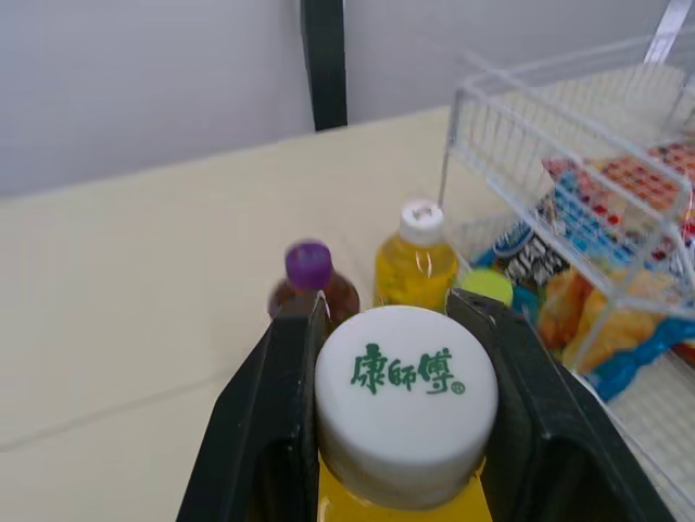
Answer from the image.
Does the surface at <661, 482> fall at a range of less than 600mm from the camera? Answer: yes
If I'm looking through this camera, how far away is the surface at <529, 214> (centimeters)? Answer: 28.8cm
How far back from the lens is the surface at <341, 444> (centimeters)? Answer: 6.6cm
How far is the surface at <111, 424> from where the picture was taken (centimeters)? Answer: 35.3cm
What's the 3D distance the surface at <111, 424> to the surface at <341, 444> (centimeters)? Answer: 36.6cm
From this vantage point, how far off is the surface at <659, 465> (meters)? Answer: 0.301m
